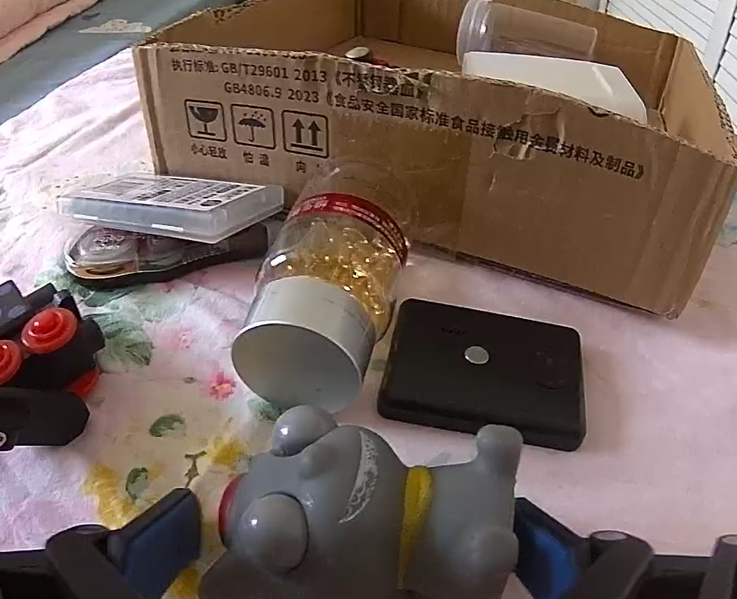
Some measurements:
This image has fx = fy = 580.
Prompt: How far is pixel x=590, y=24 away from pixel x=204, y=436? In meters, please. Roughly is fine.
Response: ~0.37m.

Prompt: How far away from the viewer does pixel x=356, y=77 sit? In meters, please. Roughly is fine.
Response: ~0.20m.

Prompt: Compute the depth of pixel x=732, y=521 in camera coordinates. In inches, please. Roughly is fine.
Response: ~6in.

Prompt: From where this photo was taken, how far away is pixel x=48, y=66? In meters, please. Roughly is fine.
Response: ~0.67m.

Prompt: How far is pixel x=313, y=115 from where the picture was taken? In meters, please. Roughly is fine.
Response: ~0.22m.

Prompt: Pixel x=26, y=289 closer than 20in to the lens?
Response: Yes.

